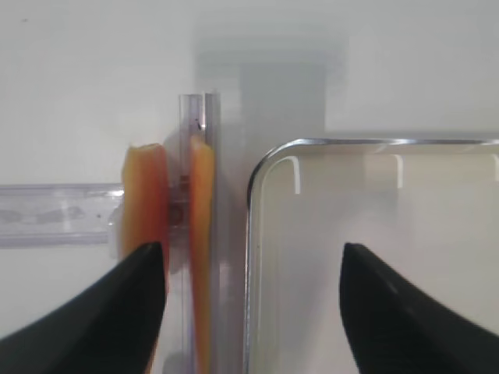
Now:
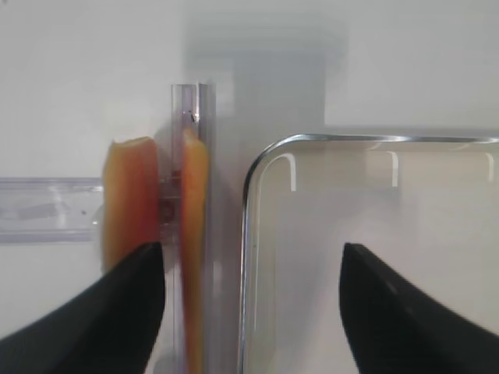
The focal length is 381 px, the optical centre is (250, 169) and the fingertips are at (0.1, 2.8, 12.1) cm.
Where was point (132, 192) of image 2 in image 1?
[147, 192]
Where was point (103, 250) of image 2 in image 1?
[120, 250]
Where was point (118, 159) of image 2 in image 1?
[135, 161]
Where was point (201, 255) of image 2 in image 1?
[208, 255]
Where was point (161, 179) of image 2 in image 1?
[170, 184]
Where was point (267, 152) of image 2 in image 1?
[269, 156]
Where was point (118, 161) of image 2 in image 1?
[135, 164]
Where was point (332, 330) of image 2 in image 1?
[333, 332]
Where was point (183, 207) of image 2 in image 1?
[192, 209]
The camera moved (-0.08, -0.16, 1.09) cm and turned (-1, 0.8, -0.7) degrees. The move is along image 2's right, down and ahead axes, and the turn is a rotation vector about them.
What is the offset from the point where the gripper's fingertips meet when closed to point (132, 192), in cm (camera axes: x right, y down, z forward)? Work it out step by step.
Match in image 1: (147, 192)
Lens distortion: small
With the camera's turn undone = (147, 192) rotated by (1, -0.8, 0.7) degrees = (141, 184)
Parallax in x = 141 - 132 = 9 px, too small to triangulate
Estimated depth ≈ 12.2 cm
Right of the camera = (x - centre x) · depth / focal length = (132 - 250) · 12.2 / 381 = -3.8 cm
Down from the camera = (y - centre y) · depth / focal length = (192 - 169) · 12.2 / 381 = 0.7 cm
From the fingertips = (right, down, depth) - fingertips = (-3.8, 0.7, 12.2) - (0.1, 2.8, 12.1) = (-3.9, -2.1, 0.1) cm
Between the fingers? no
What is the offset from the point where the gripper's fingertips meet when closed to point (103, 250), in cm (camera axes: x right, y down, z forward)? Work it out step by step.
Match in image 1: (120, 250)
Lens distortion: small
With the camera's turn undone = (120, 250) rotated by (1, -0.8, 0.7) degrees = (114, 242)
Parallax in x = 114 - 103 = 11 px
Pixels from centre = 114 - 250 = -136 px
Depth = (focal length · move right - pixels from centre · move ahead) / parallax = (381 · (-0.08) - (-136) · 1.09) / 11 = (-30.48 - (-148.24)) / 11 = 117.76 / 11 = 10.7 cm
Right of the camera = (x - centre x) · depth / focal length = (103 - 250) · 10.7 / 381 = -4.1 cm
Down from the camera = (y - centre y) · depth / focal length = (250 - 169) · 10.7 / 381 = 2.3 cm
From the fingertips = (right, down, depth) - fingertips = (-4.1, 2.3, 10.7) - (0.1, 2.8, 12.1) = (-4.2, -0.5, -1.4) cm
Between the fingers? maybe
